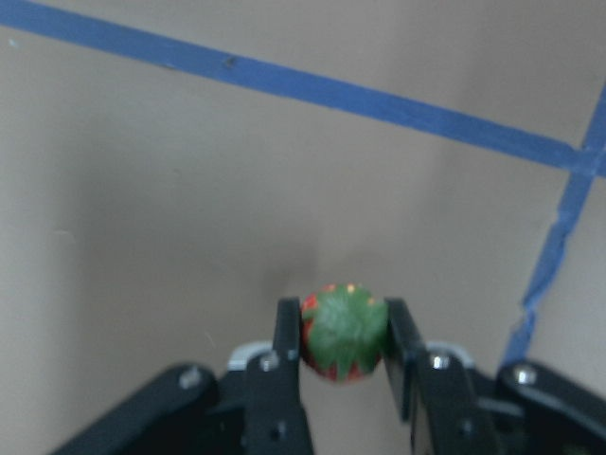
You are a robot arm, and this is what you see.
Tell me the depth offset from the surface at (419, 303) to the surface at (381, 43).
-1.0 inches

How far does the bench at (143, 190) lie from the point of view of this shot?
6.5 inches

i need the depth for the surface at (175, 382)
4.1 inches

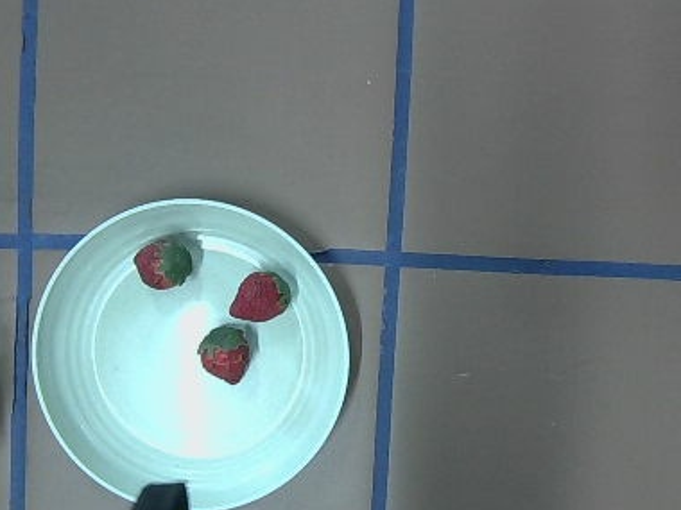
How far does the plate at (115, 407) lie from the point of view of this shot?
21.6 inches

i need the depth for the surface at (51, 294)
21.0 inches

